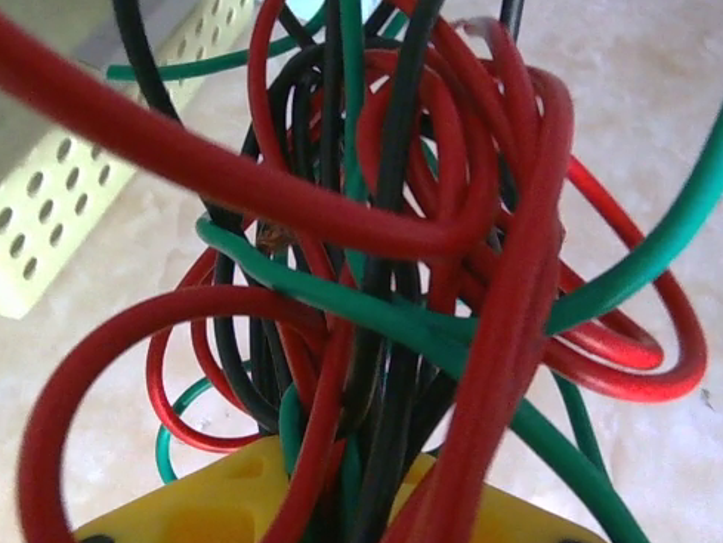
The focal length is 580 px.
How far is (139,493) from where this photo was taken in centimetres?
18.5

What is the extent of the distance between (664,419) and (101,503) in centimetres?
21.0

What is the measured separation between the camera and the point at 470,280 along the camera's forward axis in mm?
70

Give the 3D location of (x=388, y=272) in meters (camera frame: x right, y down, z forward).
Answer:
(0.003, 0.000, 0.071)

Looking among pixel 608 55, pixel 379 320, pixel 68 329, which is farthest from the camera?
pixel 608 55

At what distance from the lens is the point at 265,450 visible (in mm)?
88

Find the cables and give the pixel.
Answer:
(398, 246)

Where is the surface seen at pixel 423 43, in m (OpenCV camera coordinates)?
(0.008, -0.030, 0.077)

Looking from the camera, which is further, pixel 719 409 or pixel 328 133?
pixel 719 409

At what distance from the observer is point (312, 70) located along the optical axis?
9.9 cm

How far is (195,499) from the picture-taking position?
0.236 feet

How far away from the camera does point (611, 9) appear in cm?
36.6

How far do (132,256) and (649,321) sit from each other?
0.218 metres

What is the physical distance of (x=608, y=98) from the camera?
32.4 cm

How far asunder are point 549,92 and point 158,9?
0.143 m

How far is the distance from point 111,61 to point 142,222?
8.3 centimetres

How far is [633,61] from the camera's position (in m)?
0.344

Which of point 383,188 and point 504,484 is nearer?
point 383,188
